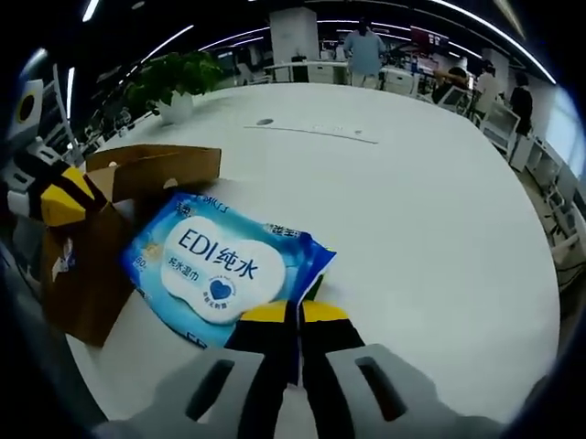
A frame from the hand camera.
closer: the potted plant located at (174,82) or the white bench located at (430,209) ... The white bench.
